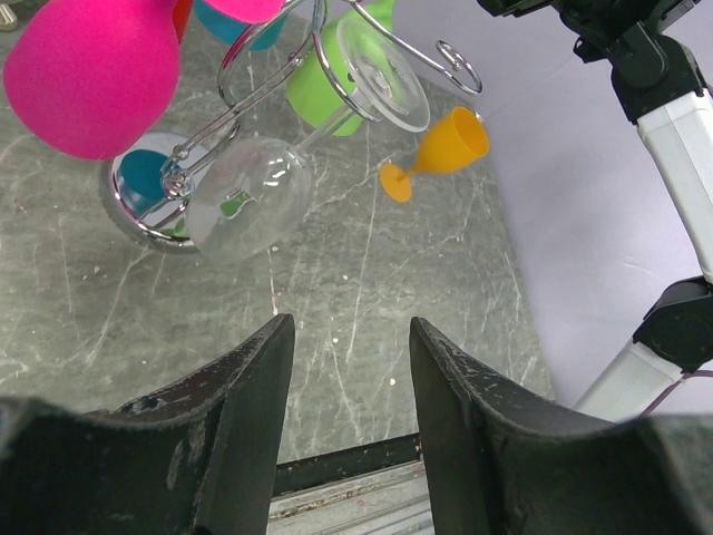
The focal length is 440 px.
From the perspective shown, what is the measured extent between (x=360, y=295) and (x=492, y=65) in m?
0.632

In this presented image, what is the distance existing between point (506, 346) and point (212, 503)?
31.43 inches

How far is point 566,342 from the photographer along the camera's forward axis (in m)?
0.882

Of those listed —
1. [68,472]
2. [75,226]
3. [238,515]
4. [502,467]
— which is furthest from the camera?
[75,226]

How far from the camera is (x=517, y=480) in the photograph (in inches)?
2.32

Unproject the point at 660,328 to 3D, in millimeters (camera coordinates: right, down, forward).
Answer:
(301, 57, 425)

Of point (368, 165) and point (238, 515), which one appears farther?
point (368, 165)

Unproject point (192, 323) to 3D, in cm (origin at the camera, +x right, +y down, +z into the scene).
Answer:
(-17.4, 5.7, 46.2)

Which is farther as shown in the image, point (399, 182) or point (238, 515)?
point (399, 182)

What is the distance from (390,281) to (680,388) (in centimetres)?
53.2

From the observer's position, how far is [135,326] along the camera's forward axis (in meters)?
0.426

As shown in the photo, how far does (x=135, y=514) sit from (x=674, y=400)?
35.81 inches

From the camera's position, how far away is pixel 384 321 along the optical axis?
634mm

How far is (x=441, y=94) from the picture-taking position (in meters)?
0.977

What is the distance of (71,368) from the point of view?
1.255ft

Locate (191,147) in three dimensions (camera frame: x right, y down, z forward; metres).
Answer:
(-0.150, -0.112, 0.397)

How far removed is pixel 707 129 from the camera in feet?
1.226

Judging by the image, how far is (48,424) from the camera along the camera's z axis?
0.037 meters

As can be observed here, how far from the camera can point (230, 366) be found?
102 millimetres

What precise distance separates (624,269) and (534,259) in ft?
0.599

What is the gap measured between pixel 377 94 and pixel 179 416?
18.1 cm

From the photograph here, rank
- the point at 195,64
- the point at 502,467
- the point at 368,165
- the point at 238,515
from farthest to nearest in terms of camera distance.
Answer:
the point at 368,165
the point at 195,64
the point at 238,515
the point at 502,467

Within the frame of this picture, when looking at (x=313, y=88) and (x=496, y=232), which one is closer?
(x=313, y=88)
